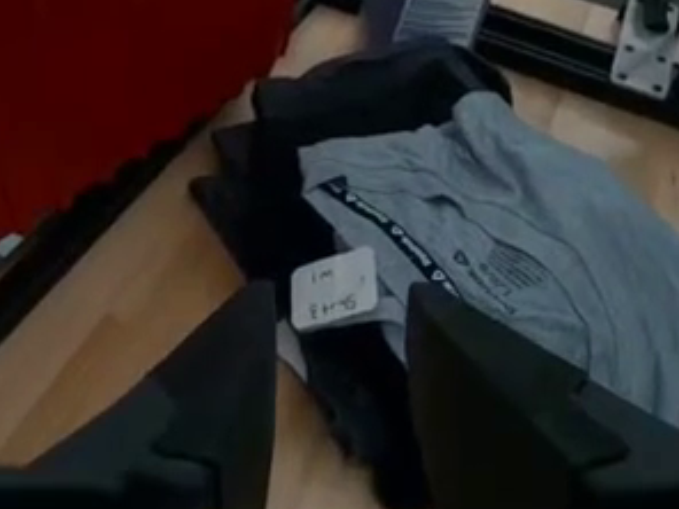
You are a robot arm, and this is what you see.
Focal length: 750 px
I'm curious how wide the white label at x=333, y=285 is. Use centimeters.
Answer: 4.7 cm
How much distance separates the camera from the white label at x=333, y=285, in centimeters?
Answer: 37.7 cm
